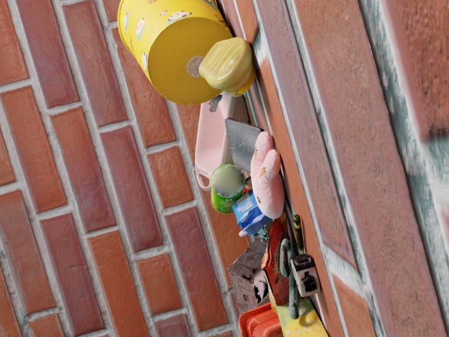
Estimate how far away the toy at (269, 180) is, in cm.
102.2
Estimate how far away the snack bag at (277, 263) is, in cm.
114.1
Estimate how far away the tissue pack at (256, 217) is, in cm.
115.9
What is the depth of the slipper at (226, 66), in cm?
99.1
